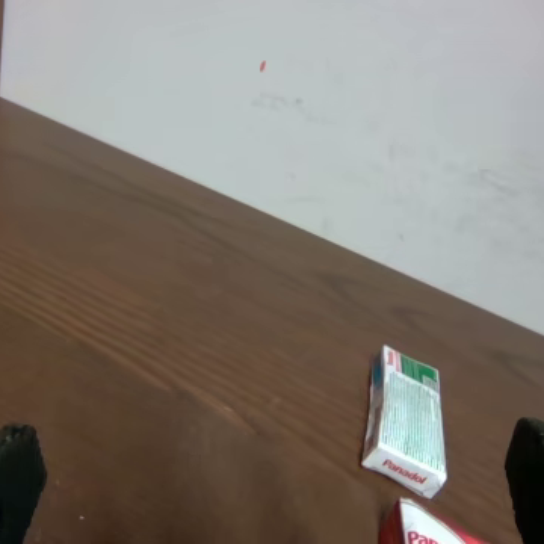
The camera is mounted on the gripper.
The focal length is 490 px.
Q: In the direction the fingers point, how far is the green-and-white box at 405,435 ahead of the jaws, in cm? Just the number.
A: 17.3
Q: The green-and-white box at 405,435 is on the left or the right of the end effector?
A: right
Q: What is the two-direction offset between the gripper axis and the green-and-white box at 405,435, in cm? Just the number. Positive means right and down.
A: [9.5, 16.7]
